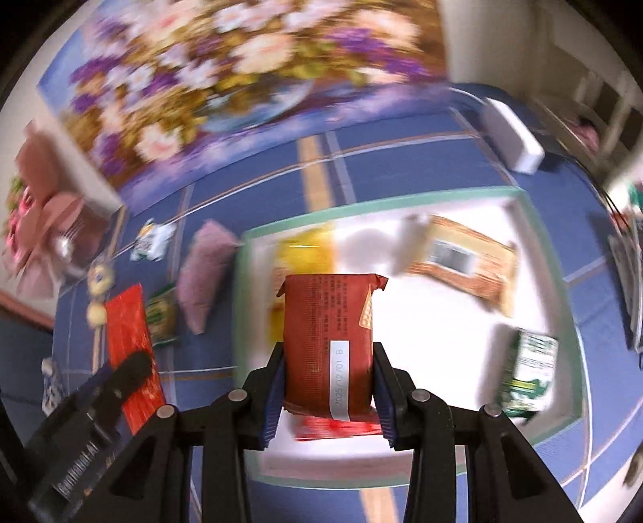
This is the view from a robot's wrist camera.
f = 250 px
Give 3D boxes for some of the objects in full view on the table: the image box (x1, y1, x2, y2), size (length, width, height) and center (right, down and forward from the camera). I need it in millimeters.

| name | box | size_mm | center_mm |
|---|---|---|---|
| pink snack package | [176, 220, 240, 334] | [108, 49, 48] | [-119, 18, 237] |

